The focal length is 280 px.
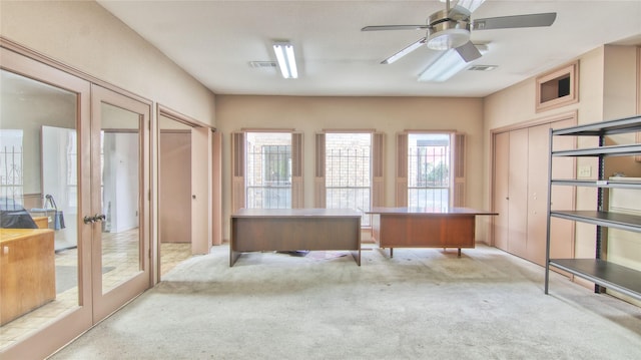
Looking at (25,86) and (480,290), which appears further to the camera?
(480,290)

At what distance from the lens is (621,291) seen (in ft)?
8.07

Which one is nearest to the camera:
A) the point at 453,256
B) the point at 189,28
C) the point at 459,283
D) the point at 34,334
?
the point at 34,334

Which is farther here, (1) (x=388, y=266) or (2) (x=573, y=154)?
(1) (x=388, y=266)

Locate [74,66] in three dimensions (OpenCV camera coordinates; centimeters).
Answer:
(-194, -89, 223)

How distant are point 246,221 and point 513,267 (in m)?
3.92

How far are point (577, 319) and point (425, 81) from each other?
11.3 feet

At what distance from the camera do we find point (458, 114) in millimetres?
5441

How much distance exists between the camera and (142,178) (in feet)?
10.3

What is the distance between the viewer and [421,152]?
5.56 meters

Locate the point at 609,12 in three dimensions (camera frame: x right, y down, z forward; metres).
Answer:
(2.60, -1.50, 2.54)

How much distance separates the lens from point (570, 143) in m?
3.69

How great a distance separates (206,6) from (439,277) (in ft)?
13.1

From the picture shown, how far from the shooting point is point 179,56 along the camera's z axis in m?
3.54

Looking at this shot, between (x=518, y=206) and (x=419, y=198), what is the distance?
1607 millimetres

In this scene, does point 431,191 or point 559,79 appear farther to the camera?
point 431,191

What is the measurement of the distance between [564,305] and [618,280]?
1.73 feet

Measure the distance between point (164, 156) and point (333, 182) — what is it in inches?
128

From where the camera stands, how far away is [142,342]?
226 cm

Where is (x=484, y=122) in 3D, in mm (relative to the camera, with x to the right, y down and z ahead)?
(3146, -1097, 5434)

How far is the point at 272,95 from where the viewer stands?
537cm

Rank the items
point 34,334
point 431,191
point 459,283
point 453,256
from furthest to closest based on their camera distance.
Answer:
point 431,191
point 453,256
point 459,283
point 34,334

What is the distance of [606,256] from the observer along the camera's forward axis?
3.22 meters
